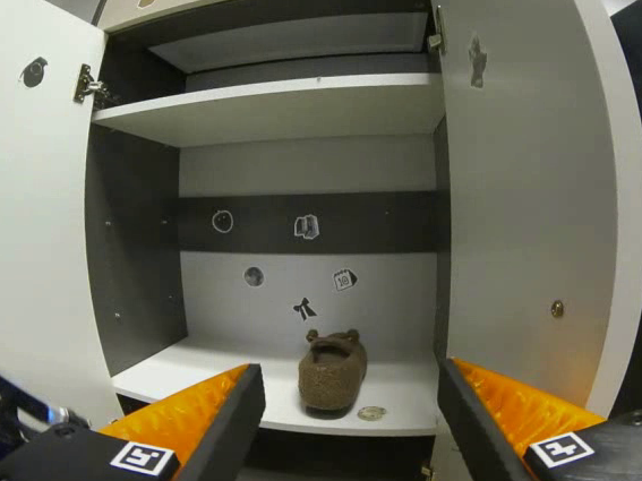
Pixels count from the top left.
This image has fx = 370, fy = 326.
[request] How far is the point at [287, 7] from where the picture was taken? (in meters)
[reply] 0.39
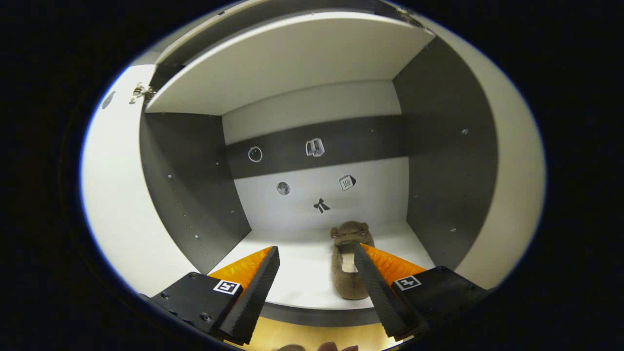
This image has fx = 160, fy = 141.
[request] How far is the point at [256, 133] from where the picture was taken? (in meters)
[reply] 0.40
